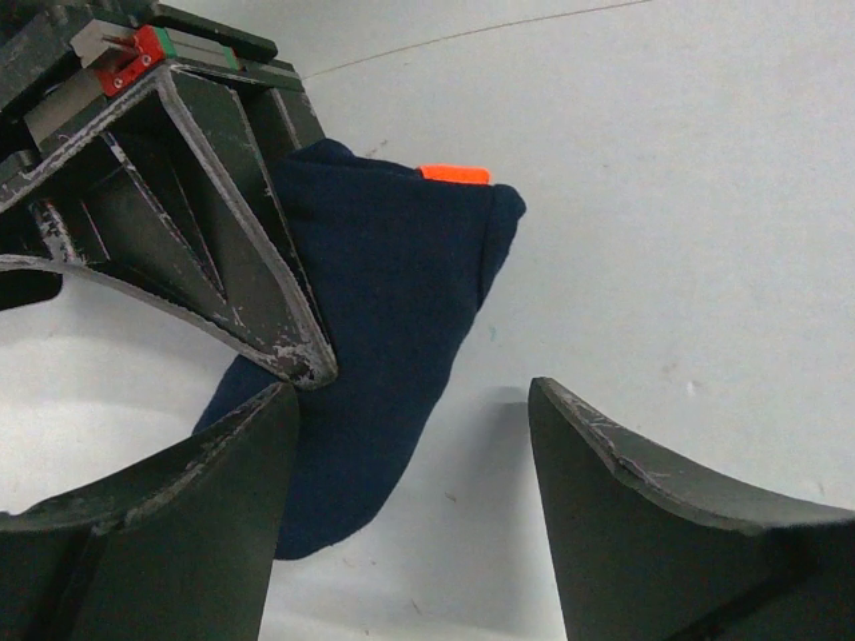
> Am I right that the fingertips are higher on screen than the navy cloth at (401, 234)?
no
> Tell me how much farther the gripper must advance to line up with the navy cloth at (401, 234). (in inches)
1.2
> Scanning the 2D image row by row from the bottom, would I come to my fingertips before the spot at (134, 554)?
no
